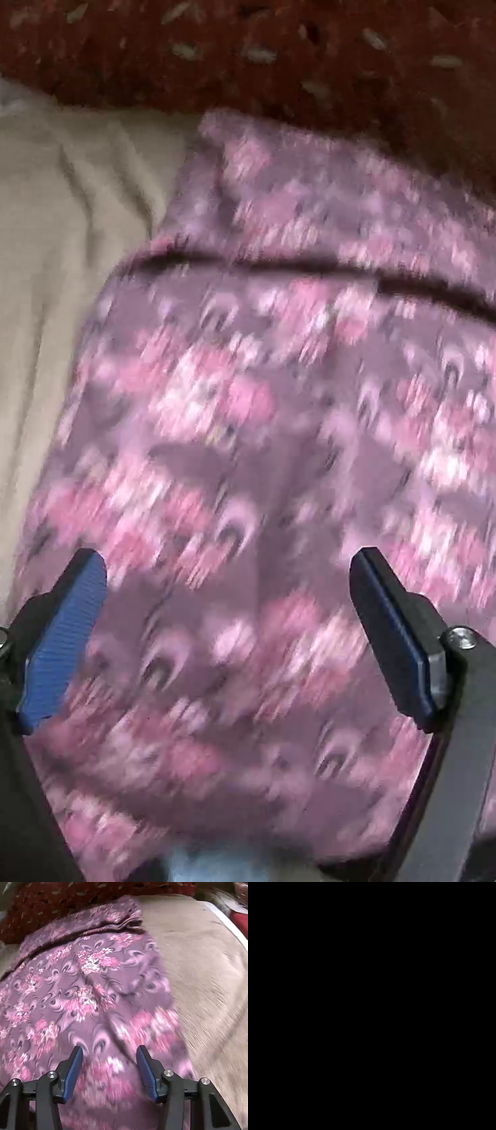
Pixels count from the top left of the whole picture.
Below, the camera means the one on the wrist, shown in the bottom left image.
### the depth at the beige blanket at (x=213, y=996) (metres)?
Approximately 0.125 m.

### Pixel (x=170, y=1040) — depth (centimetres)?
It's about 11.4 cm away.

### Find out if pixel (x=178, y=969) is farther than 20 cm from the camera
No

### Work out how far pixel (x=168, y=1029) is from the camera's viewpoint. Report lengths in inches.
4.7 in or so.

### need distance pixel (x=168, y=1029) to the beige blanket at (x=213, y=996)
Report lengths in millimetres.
Close to 68 mm.

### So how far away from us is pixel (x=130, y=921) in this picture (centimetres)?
Looks like 21.5 cm.

